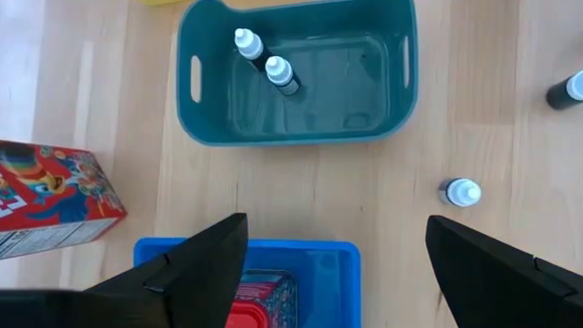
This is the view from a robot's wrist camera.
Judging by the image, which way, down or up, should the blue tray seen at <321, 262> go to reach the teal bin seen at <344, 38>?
Up.
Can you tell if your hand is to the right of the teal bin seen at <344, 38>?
No.
